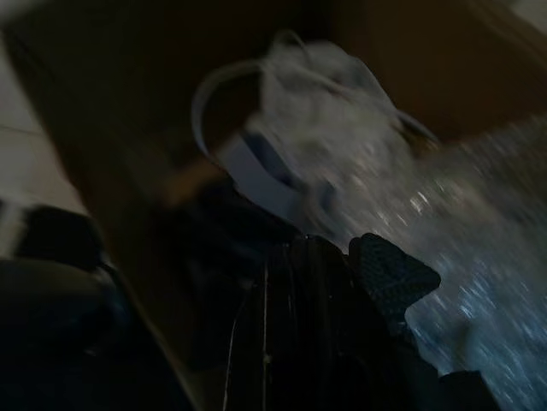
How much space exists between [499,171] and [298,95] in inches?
8.25

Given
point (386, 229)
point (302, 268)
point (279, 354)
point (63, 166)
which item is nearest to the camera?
point (279, 354)

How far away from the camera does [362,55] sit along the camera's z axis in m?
0.405

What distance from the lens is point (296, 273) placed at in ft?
0.288

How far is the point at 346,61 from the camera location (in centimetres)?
36.6

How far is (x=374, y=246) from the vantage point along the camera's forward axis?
0.334 ft

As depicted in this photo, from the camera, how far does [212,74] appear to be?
0.375 m

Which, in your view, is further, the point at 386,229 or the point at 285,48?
the point at 285,48

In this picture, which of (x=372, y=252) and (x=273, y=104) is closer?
(x=372, y=252)

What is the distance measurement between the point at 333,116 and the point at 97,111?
8.49 inches

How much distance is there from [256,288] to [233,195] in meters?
0.191

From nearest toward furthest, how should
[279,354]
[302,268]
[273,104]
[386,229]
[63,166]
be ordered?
[279,354], [302,268], [386,229], [63,166], [273,104]

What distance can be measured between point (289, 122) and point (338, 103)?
0.167ft

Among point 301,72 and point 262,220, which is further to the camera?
point 301,72

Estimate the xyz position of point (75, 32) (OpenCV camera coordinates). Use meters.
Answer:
(-0.154, -0.129, 0.268)

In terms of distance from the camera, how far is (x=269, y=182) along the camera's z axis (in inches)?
10.72

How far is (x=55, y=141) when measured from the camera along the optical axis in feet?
0.774

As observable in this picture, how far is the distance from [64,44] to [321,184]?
0.734ft

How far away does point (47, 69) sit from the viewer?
0.270 metres

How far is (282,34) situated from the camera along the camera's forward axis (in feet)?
1.305

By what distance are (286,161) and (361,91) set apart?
0.137 metres

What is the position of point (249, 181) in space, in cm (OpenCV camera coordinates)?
(-2.0, -1.5, 27.7)

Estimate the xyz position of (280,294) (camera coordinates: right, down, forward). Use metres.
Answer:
(0.001, 0.021, 0.078)
